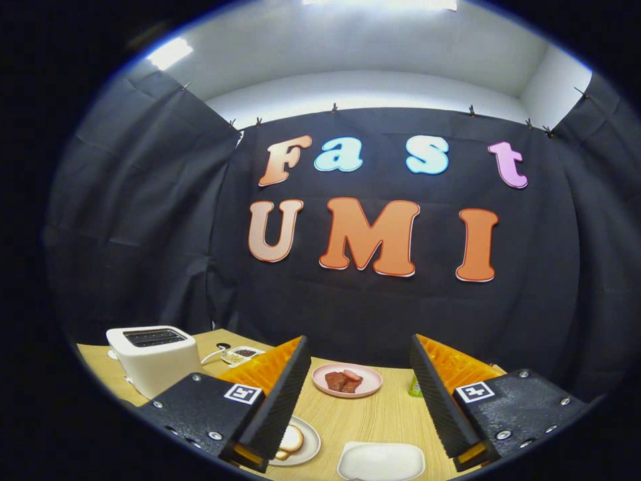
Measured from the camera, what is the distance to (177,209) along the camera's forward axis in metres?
0.966

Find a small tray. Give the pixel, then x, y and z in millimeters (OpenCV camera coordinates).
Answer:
[242, 355], at (-275, 414, 588)

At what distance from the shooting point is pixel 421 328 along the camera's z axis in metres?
0.663

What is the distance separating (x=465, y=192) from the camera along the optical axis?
0.706 metres

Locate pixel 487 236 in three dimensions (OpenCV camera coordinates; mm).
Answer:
(609, -26, 642)

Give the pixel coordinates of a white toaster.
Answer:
[153,357]

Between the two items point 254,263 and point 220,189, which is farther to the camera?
point 220,189

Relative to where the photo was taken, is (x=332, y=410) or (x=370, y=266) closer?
(x=332, y=410)

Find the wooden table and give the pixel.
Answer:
(362, 417)

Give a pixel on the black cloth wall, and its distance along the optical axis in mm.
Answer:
[389, 321], 713 mm

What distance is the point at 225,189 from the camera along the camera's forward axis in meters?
1.199

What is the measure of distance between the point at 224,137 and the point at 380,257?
1335mm

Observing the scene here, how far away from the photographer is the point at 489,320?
0.570 m

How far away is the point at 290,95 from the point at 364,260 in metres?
1.571

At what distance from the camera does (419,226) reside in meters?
0.743

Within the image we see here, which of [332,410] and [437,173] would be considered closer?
[332,410]

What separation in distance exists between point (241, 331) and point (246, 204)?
761 millimetres

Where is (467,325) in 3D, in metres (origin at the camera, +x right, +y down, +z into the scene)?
(0.511, 0.354, 0.601)

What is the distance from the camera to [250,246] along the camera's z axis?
3.393 ft

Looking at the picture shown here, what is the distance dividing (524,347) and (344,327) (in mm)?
764

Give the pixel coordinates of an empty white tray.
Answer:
(381,461)

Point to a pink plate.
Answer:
(347,380)

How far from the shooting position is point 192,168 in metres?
1.040
